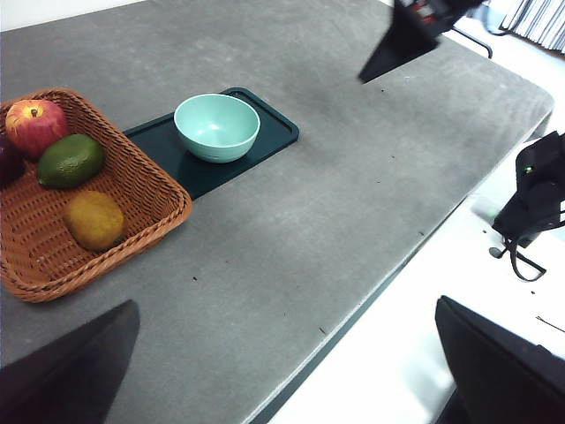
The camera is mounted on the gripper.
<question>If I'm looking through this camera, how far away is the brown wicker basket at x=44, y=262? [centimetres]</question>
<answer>I'd say 43.8 cm.</answer>
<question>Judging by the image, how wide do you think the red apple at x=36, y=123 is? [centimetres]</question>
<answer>Something like 6.7 cm.</answer>
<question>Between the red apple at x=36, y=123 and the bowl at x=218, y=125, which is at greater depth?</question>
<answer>The bowl sits farther back.</answer>
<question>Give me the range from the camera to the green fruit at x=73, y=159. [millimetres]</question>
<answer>Around 479 mm.</answer>
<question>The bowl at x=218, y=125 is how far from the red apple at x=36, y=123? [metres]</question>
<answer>roughly 0.242 m</answer>
